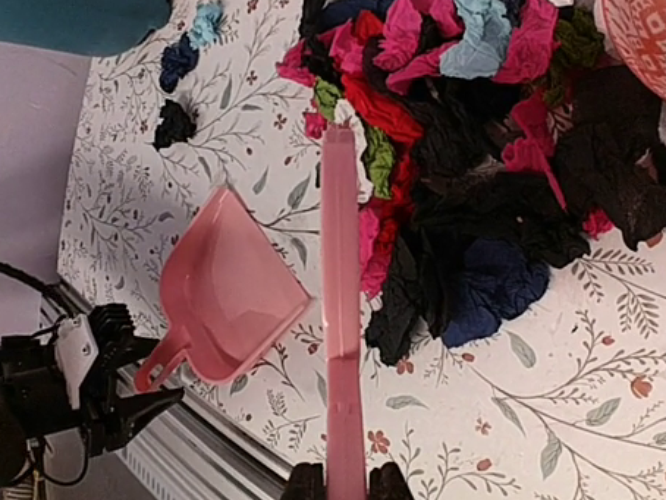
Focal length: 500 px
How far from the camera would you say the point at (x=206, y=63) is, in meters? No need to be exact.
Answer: about 0.48 m
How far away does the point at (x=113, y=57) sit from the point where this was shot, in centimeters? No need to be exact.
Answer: about 63 cm
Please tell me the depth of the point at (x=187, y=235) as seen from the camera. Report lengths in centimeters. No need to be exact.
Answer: about 45 cm
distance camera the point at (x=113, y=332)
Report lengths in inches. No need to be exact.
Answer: about 13 in
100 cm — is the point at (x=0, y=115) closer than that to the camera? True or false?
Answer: true
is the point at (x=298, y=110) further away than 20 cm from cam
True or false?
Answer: true
